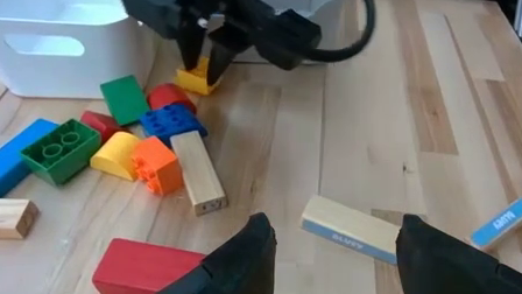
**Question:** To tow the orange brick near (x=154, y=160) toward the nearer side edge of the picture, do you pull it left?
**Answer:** yes

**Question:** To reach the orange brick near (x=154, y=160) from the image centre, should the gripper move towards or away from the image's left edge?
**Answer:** towards

